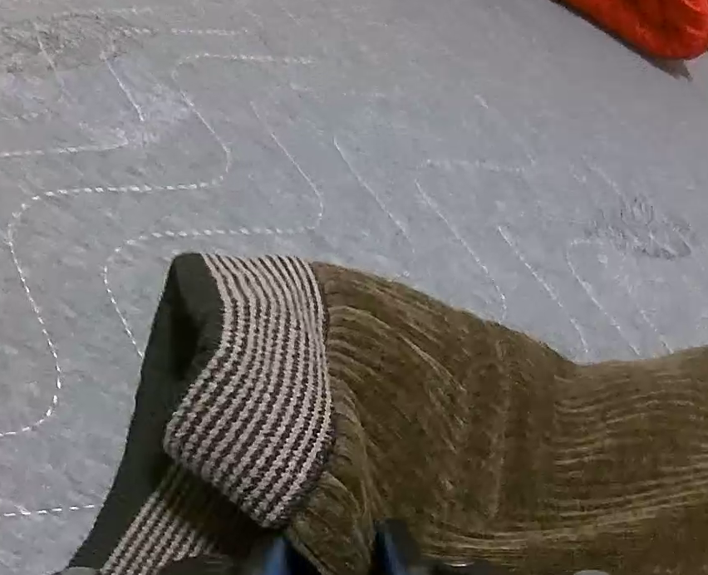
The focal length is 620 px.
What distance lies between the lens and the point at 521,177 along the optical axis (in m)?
0.398

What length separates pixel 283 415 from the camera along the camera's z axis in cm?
12.3

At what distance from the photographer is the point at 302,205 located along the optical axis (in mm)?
310

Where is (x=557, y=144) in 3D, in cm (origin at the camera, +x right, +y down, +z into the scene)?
(15.4, -11.2, 44.7)

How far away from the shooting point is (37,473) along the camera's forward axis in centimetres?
18.8

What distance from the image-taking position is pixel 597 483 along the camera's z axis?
0.173 m

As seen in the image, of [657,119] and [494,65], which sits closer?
[494,65]

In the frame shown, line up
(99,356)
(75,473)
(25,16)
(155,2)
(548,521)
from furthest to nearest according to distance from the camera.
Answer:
(155,2) > (25,16) > (99,356) > (75,473) > (548,521)

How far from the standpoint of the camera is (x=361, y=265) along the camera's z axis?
297mm

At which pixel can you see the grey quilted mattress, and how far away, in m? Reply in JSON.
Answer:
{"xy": [23, 159], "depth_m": 0.272}

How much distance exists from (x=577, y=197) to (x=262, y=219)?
23.2 cm

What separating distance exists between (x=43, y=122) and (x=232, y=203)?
0.116m

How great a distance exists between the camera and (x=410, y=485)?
0.157m

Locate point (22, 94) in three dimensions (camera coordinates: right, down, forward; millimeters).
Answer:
(-183, -115, 300)

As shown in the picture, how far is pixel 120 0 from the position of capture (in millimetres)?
387

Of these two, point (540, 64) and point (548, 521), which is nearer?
point (548, 521)

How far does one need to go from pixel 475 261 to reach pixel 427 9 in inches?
12.33

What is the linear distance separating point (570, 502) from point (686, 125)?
586 millimetres
